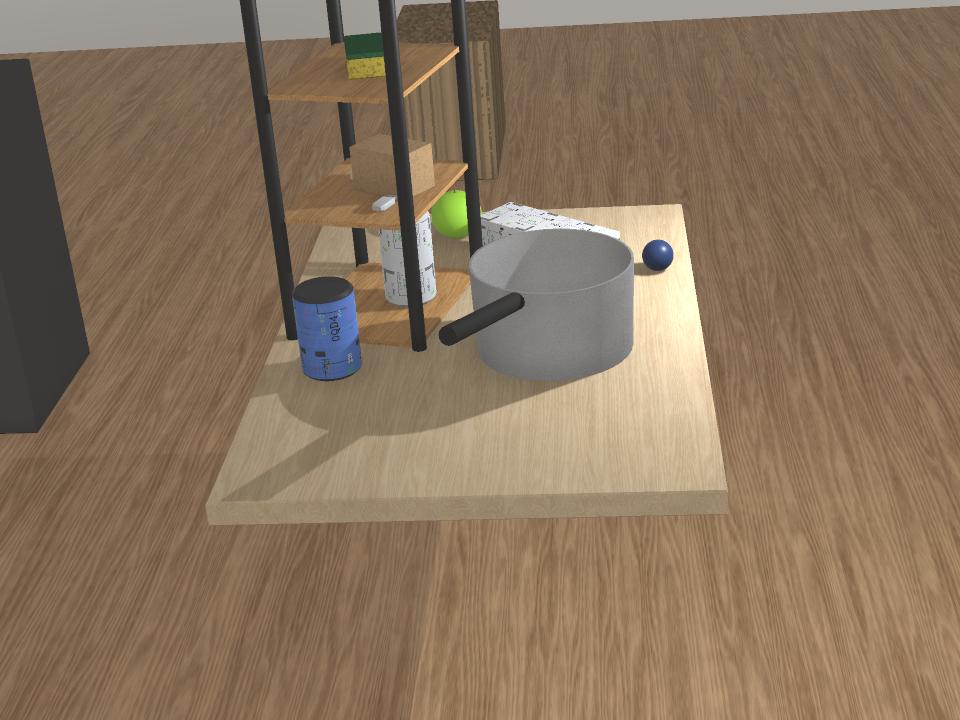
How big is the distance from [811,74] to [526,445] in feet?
13.812

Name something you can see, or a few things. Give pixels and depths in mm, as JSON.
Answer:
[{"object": "sponge", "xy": [364, 56], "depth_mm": 1788}, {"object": "can", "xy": [327, 328], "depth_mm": 1765}]

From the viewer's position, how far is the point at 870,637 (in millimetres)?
2551

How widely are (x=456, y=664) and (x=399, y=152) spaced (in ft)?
3.695

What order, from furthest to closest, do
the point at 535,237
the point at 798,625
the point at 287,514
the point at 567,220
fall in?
the point at 798,625 > the point at 567,220 > the point at 535,237 > the point at 287,514

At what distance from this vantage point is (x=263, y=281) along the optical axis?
4112 millimetres

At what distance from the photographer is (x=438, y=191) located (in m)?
1.890

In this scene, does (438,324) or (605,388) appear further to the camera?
(438,324)

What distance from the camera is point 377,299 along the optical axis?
199.1 centimetres

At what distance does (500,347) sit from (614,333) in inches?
5.38

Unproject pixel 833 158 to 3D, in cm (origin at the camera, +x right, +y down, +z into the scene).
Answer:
(111.6, -63.6, 468.6)

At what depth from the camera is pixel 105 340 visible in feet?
12.585

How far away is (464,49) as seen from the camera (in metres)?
1.909

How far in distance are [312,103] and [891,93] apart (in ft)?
6.943

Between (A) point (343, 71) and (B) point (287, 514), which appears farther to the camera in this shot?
(A) point (343, 71)

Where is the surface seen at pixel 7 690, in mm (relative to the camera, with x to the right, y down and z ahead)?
(-821, 574, 2579)

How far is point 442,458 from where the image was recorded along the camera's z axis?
1.619m

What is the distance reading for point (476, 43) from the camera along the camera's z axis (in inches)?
178.12
